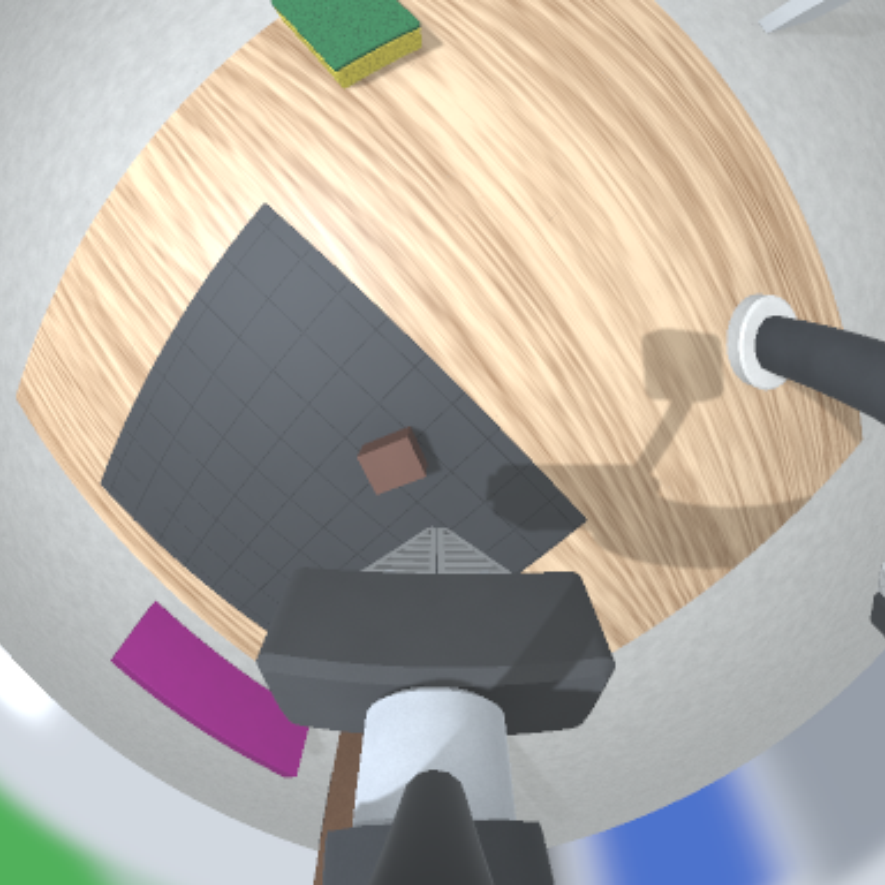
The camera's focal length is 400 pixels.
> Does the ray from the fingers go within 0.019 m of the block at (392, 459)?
no
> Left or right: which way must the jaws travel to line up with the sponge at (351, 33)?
left
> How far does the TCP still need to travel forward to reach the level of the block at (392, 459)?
Approximately 4.6 in.
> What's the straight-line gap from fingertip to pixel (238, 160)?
The fingertips are 12.7 in from pixel (238, 160).
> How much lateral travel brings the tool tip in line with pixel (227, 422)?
Close to 7.4 in left.
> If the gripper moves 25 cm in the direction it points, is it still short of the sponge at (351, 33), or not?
no
